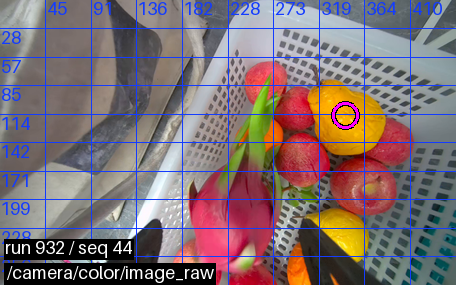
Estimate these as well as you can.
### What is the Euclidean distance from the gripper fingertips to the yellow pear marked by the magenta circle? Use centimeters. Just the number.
15.2

